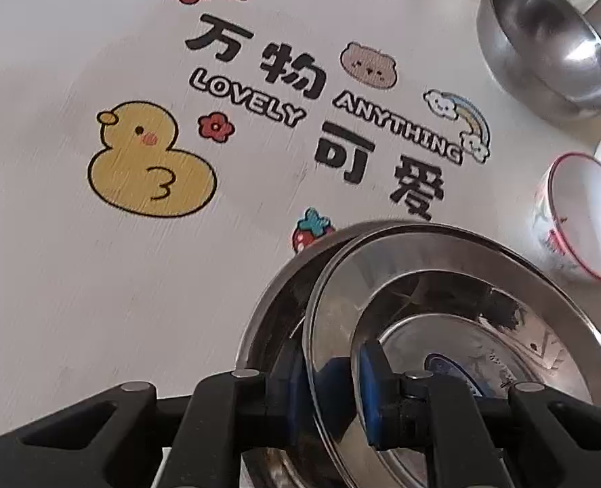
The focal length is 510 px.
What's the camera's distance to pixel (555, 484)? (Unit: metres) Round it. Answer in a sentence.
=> The estimated depth of pixel (555, 484) from the camera is 0.06 metres.
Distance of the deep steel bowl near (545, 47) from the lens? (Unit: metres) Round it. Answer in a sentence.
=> Looking through the camera, the deep steel bowl near (545, 47) is about 0.33 metres away.
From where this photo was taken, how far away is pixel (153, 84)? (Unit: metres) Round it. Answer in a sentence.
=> From the lens, pixel (153, 84) is about 0.26 metres away.
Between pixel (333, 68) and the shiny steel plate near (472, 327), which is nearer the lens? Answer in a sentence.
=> Depth-wise, of the shiny steel plate near (472, 327) and pixel (333, 68), the nearer is the shiny steel plate near (472, 327).
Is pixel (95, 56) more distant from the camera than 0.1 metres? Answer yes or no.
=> Yes.
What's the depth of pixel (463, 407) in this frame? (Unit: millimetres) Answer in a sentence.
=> The distance from the camera to pixel (463, 407) is 87 millimetres.
